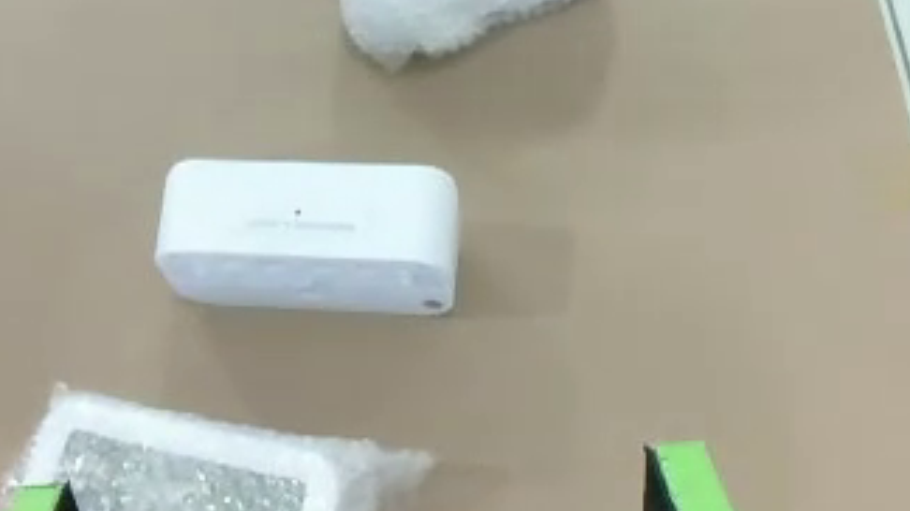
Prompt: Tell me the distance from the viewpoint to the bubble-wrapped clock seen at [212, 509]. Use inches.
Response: 15.8

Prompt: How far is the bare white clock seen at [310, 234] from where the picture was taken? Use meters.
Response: 0.441

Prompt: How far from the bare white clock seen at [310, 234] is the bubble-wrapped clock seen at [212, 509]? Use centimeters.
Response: 12.4

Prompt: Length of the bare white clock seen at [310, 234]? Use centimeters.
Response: 13.3

